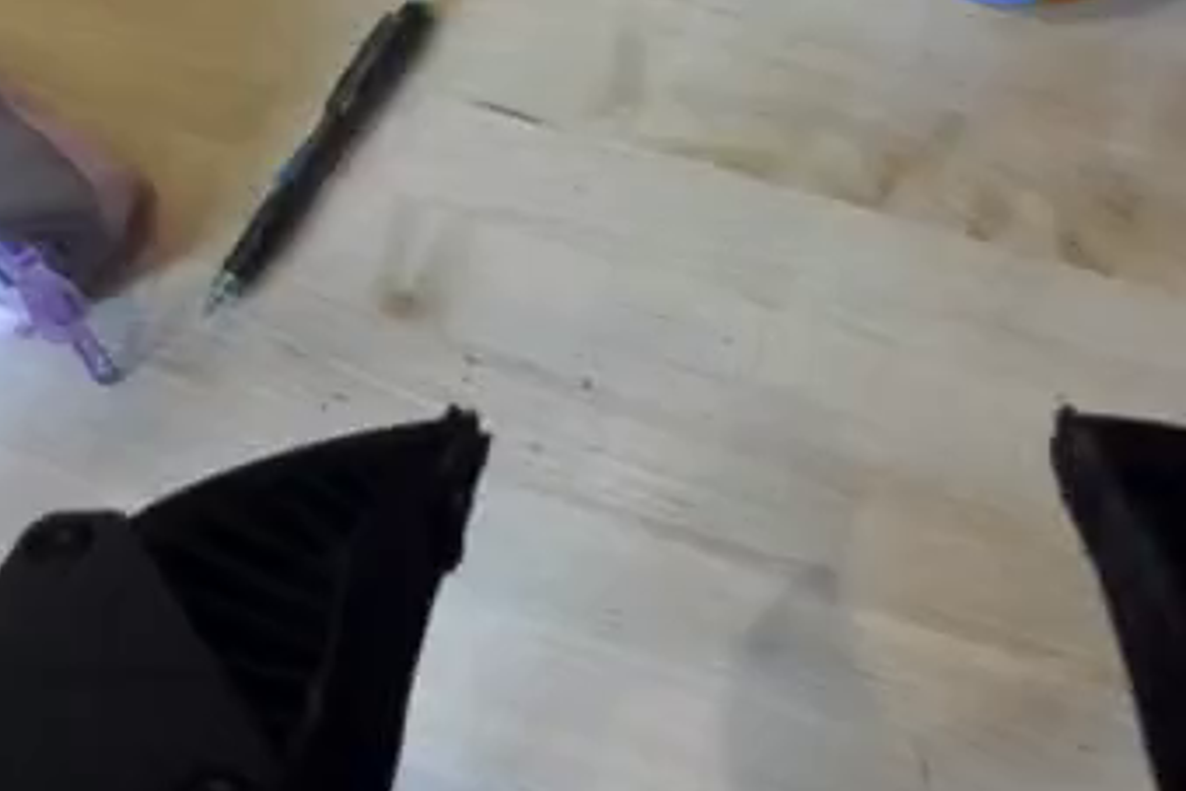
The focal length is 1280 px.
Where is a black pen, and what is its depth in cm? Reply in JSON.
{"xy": [397, 40], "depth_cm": 50.8}
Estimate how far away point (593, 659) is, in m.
0.438
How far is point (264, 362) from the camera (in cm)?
48.2
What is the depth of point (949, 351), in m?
0.452
